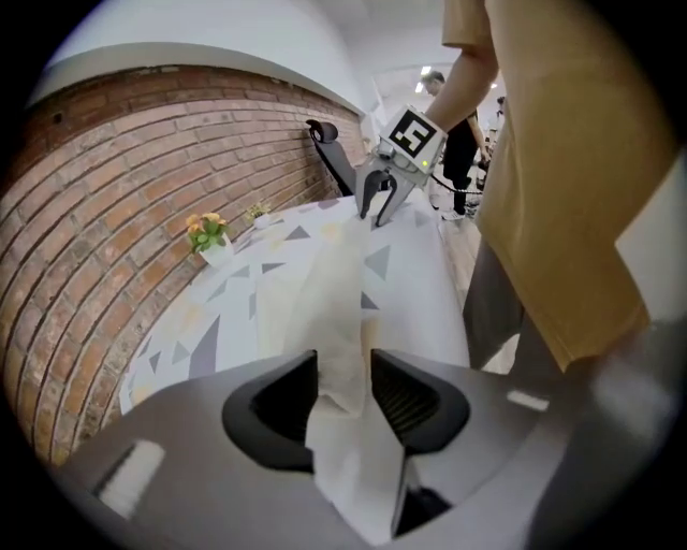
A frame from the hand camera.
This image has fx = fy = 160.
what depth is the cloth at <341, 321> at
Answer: 151 millimeters
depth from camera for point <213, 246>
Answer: 315 millimeters
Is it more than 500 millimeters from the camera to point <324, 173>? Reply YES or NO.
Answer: YES
